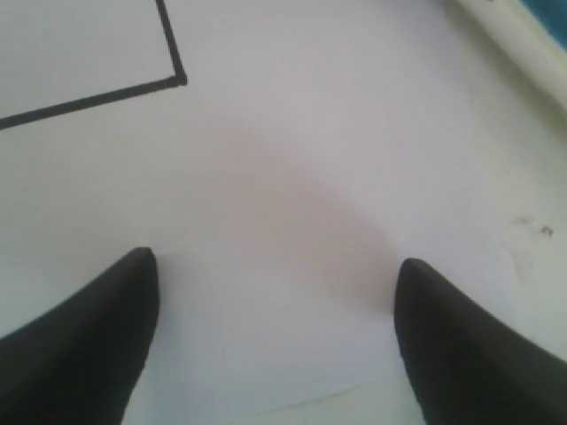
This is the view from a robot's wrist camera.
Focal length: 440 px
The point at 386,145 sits 13 cm from the camera.
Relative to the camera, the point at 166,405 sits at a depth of 13 cm.
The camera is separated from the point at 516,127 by 13 cm.
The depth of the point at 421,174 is 13 cm.
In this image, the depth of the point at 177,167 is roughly 13 cm.
